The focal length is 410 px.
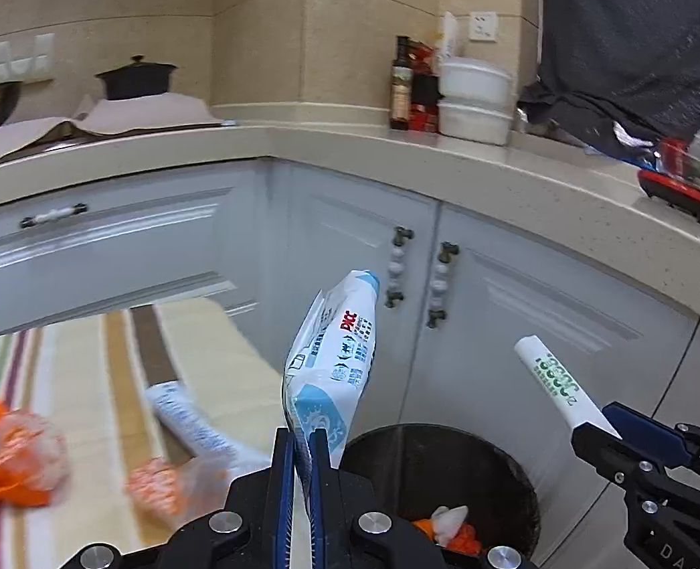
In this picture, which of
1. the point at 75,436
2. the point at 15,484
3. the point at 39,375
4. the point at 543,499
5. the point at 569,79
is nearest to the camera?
the point at 15,484

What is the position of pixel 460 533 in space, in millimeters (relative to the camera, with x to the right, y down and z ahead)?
(160, 328, 473)

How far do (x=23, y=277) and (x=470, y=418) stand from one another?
0.733m

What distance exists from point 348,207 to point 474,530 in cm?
51.6

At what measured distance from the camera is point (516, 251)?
0.446m

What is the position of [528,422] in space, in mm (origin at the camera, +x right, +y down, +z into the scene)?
(230, 165, 467)

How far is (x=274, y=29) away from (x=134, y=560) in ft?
3.435

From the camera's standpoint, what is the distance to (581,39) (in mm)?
787

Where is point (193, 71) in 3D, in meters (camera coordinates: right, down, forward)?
(-0.457, -0.682, 1.100)

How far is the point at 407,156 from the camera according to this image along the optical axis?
50.0cm

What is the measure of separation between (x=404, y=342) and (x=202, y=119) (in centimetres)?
58.6

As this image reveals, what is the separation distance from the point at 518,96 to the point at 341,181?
22.52 inches

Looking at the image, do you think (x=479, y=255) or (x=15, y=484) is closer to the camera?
(x=15, y=484)

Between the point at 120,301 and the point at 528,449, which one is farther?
the point at 120,301

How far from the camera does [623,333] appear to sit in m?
0.359

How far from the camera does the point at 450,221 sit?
50.9 cm

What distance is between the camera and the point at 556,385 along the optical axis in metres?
0.203

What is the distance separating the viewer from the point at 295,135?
0.669 m

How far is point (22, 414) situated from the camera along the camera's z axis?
18.5cm

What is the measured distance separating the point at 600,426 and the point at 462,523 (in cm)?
39.9

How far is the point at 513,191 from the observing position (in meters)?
0.401

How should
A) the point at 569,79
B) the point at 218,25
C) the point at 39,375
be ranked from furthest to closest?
1. the point at 218,25
2. the point at 569,79
3. the point at 39,375

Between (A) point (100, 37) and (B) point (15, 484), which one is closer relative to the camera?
(B) point (15, 484)
